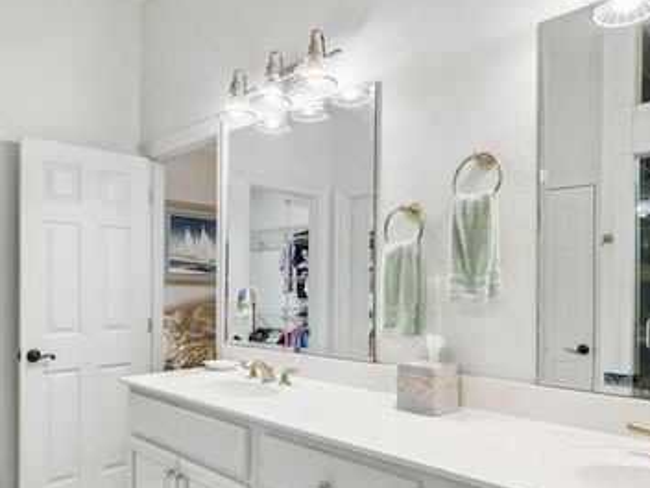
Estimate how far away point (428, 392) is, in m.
1.734
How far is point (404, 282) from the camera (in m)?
1.950
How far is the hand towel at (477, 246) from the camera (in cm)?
177.1
